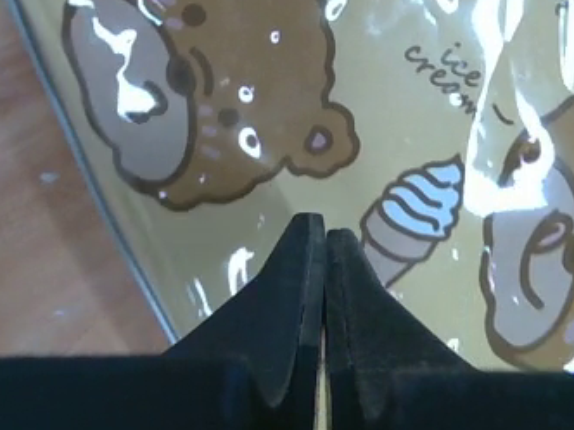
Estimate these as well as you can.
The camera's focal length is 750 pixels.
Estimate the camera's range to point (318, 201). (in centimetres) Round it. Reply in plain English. Point (318, 201) lies at roughly 16 cm from the camera.
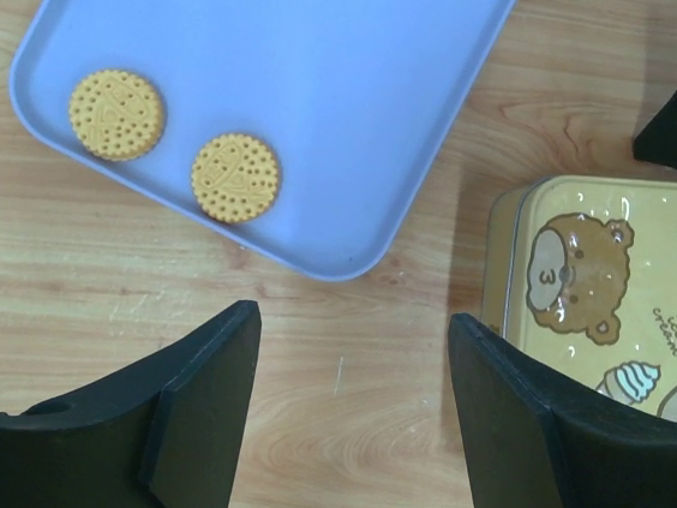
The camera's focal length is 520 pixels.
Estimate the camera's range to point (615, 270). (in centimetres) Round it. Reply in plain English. Point (615, 270) lies at roughly 24 cm from the camera.
